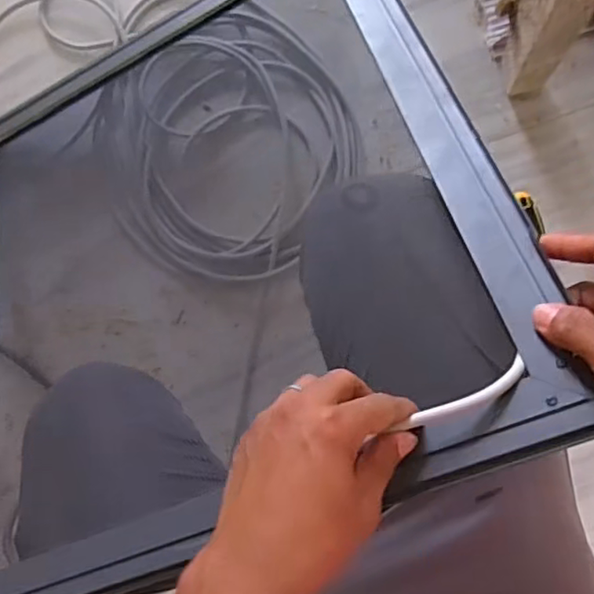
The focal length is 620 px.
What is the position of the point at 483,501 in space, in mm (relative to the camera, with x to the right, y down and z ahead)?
(122, 134, 400)

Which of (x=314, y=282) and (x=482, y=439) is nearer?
(x=482, y=439)

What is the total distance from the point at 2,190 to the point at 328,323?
437mm

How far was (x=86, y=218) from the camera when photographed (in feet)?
2.37

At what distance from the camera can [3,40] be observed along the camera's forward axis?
31.29 inches

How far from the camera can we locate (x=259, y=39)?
778mm

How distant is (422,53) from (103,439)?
398 mm

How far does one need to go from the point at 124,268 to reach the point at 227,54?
0.29 meters

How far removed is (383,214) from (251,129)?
38.0 centimetres

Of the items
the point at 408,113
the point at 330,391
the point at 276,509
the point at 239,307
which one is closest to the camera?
the point at 276,509

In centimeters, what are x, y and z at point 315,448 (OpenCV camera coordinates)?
(0.9, 7.2, 29.0)

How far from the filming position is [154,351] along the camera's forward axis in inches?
28.75

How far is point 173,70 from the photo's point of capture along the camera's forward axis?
770mm

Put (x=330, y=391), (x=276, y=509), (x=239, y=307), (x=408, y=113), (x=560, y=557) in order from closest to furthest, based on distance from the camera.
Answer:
(x=276, y=509)
(x=330, y=391)
(x=560, y=557)
(x=408, y=113)
(x=239, y=307)

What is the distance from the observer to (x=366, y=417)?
12.18 inches

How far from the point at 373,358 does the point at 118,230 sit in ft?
1.38

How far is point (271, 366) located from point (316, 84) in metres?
0.35

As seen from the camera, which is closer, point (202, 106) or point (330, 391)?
point (330, 391)

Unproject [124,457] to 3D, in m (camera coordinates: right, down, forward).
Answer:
(-0.135, 0.125, 0.470)

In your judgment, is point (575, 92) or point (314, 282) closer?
point (314, 282)

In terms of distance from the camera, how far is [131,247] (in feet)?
2.42

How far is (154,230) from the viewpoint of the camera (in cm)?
74.4

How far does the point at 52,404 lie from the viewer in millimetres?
488
